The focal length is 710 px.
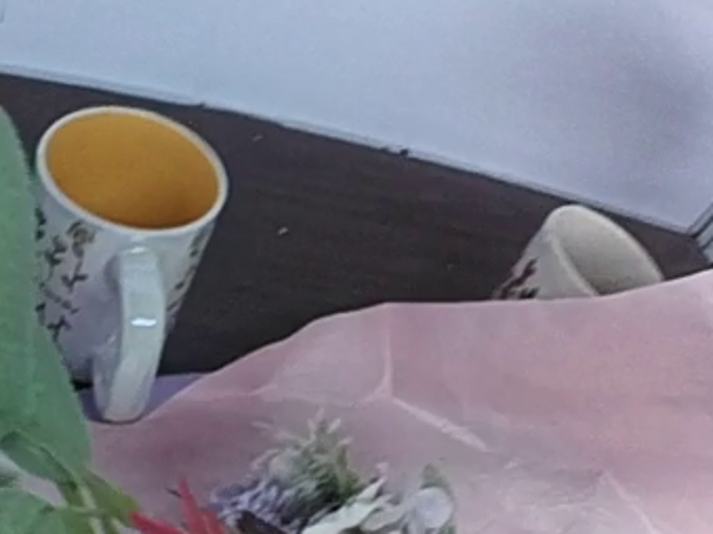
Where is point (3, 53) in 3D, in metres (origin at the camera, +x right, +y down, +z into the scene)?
(-0.286, -0.178, 0.512)

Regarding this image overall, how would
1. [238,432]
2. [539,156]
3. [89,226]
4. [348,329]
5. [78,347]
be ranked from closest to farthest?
1. [89,226]
2. [78,347]
3. [238,432]
4. [348,329]
5. [539,156]

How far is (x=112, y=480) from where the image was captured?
31.2cm

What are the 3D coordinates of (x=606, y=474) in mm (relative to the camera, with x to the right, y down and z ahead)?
(163, 132, 426)

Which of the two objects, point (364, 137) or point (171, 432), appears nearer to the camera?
point (171, 432)

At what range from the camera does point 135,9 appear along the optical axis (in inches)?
20.50

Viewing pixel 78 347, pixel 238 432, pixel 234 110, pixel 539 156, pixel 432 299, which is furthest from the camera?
pixel 539 156

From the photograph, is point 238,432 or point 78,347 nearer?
point 78,347

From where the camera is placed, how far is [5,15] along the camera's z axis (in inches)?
19.31

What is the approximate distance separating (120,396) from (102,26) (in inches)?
14.20

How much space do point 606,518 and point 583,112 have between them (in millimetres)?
442

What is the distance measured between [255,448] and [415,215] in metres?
0.291

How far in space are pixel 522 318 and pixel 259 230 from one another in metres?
0.203

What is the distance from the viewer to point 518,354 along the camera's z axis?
39.5 cm

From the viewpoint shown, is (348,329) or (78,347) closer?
(78,347)

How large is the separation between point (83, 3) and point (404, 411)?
392mm

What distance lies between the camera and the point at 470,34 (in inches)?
24.09

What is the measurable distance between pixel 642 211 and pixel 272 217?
541 millimetres

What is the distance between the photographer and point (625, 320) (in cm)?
36.7

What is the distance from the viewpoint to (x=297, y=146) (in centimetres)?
59.3

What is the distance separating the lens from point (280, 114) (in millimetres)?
634

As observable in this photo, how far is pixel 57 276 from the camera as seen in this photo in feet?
0.970

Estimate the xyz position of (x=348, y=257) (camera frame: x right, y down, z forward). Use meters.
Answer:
(-0.006, -0.007, 0.519)
